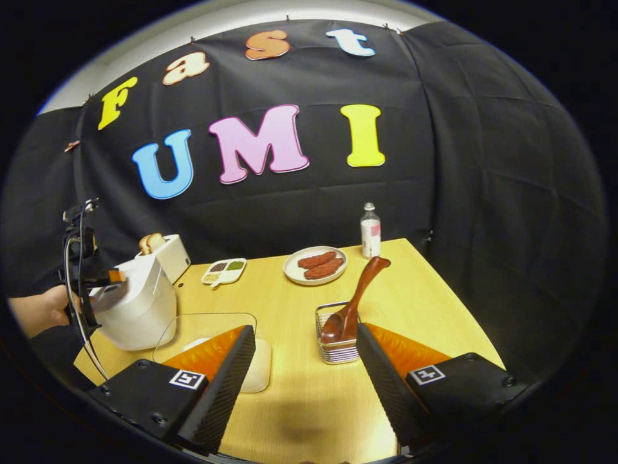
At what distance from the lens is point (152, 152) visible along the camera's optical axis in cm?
63.5

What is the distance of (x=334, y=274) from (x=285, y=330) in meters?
0.23

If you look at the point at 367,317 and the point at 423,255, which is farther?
the point at 423,255

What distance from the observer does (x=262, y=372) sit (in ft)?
0.90

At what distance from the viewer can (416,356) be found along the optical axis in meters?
0.08

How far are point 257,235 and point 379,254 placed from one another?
48.5 cm

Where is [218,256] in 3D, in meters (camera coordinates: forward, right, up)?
(0.858, -0.403, -0.124)

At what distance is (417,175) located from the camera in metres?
0.81

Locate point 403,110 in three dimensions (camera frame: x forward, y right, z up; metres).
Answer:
(0.698, 0.419, 0.609)

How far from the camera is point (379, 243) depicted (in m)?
0.62

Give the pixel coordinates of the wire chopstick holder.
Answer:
(340, 353)

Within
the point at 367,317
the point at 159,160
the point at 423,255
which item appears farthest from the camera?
the point at 423,255

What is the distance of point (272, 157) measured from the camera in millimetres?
725

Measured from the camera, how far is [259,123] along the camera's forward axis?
2.188ft

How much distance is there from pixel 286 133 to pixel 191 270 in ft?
2.37

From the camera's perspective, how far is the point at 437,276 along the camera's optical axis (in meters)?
0.47

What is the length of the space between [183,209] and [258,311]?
599 mm

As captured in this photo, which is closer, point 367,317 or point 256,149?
point 367,317
